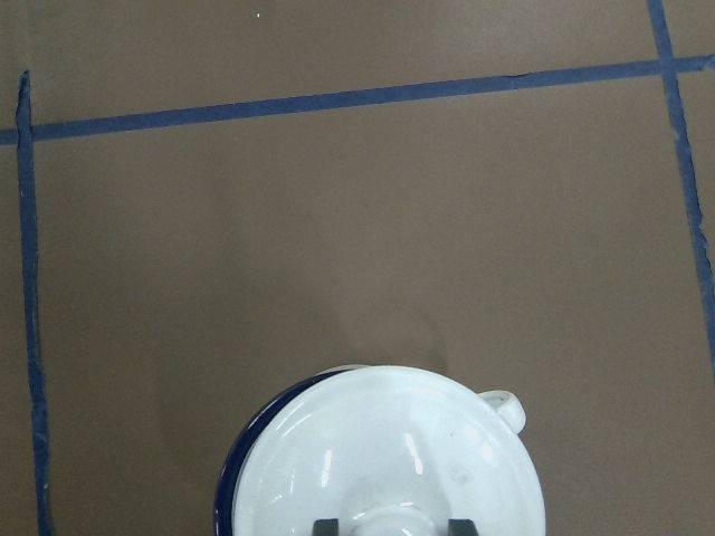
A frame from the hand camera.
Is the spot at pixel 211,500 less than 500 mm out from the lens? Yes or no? yes
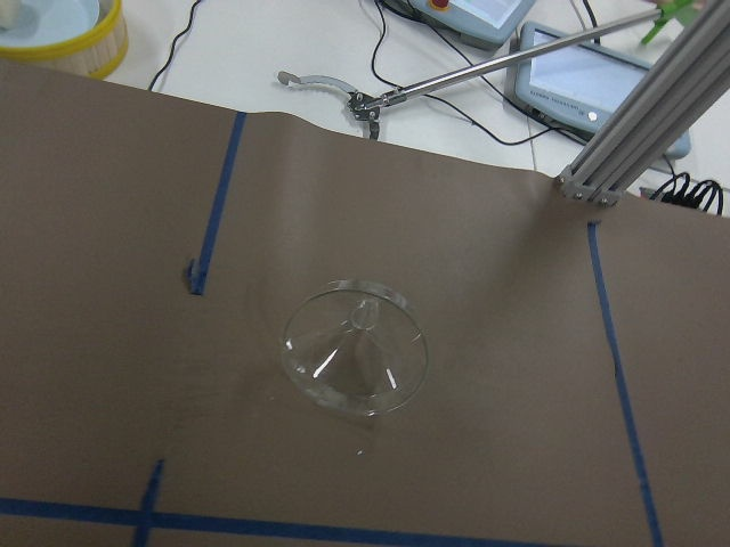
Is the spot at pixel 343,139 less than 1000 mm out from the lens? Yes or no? yes
